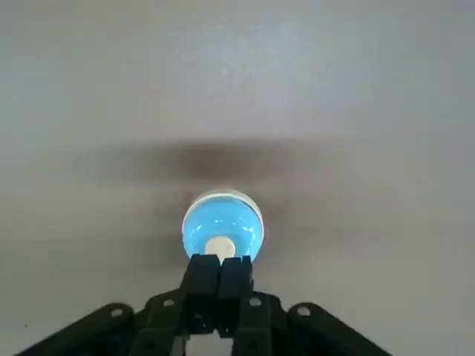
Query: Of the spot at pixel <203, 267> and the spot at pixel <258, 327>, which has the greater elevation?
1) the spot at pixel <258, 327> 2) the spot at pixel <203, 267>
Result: 1) the spot at pixel <258, 327>
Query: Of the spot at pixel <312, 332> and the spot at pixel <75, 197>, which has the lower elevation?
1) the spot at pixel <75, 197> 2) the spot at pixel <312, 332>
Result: 1) the spot at pixel <75, 197>
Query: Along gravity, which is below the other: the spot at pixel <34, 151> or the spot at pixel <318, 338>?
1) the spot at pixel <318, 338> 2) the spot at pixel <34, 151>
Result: 2) the spot at pixel <34, 151>
